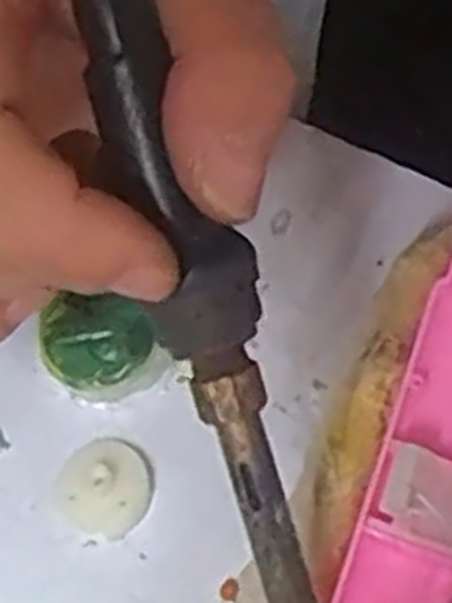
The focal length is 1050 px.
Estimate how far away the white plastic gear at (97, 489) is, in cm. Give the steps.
Edge pixels: (103, 438), (103, 540)
Physical span ≈ 2.6 cm
Apparent span = 540 − 438 = 102 px
Distance from the camera = focal length × physical span ÷ apparent span = 1050 × 2.6 ÷ 102 = 26.8 cm
